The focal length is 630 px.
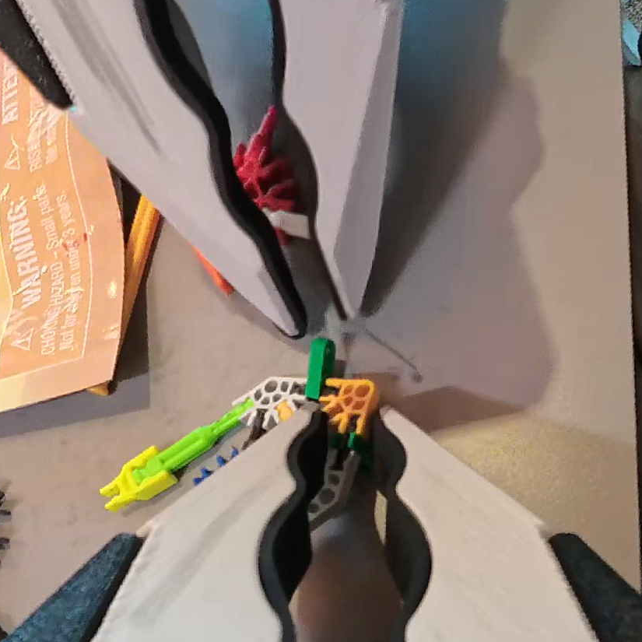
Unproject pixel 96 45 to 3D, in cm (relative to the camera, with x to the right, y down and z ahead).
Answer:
(-3.9, -4.5, 13.1)

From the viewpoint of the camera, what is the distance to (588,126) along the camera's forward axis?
0.168 m

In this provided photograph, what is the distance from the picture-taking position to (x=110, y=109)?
0.443 ft

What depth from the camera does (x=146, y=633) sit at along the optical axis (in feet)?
0.237

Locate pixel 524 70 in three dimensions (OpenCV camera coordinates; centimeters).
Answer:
(5.3, -6.0, 18.1)

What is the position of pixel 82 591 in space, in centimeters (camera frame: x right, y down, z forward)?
(-3.2, 3.7, 8.0)

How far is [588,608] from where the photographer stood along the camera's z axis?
0.073 meters

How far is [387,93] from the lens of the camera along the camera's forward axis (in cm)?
13.4

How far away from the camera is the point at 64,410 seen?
18.4cm

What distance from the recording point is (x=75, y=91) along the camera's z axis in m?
0.134

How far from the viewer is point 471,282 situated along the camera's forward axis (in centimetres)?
16.0

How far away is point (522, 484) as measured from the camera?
0.135m
